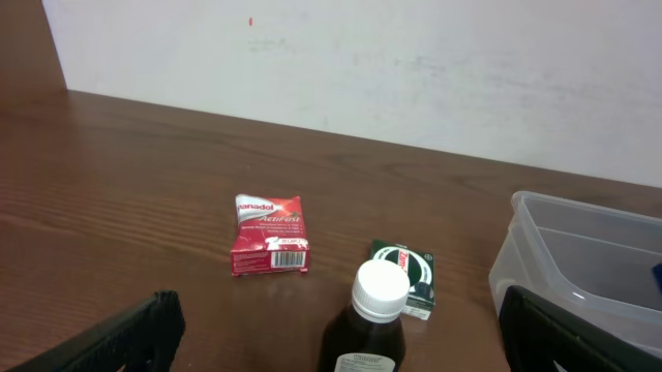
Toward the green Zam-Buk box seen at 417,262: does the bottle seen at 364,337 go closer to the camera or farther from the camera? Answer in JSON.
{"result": "farther"}

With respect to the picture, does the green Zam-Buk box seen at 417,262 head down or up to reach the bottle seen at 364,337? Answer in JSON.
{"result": "down"}

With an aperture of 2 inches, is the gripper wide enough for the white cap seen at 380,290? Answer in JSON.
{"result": true}

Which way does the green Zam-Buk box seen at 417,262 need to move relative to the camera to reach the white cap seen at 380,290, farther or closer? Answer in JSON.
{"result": "closer"}

